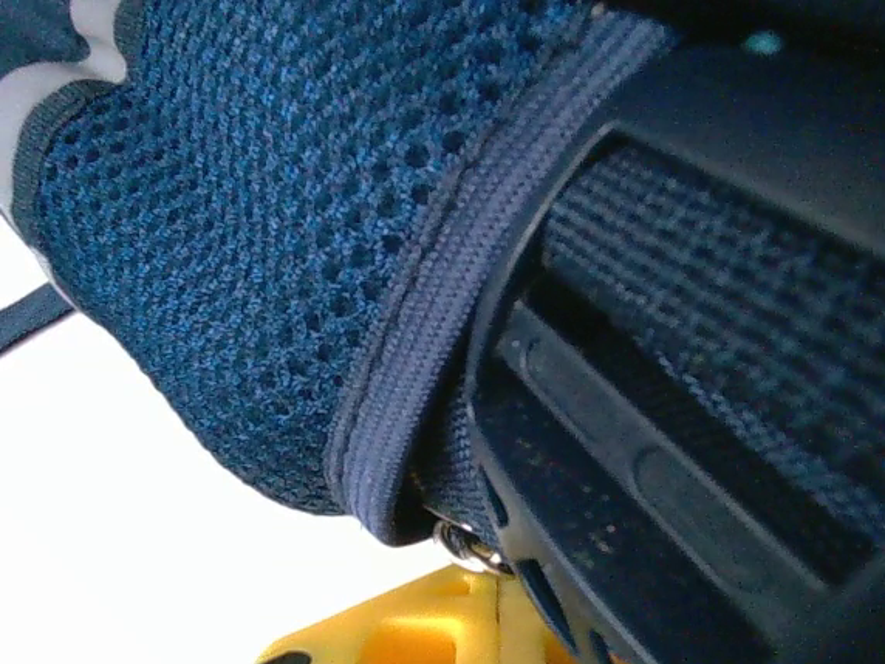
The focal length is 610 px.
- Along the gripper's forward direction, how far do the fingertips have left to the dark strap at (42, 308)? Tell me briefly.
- Still 4.7 inches.
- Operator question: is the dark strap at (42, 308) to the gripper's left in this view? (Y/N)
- Y
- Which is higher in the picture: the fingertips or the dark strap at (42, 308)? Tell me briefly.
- In the picture, the dark strap at (42, 308) appears higher than the fingertips.
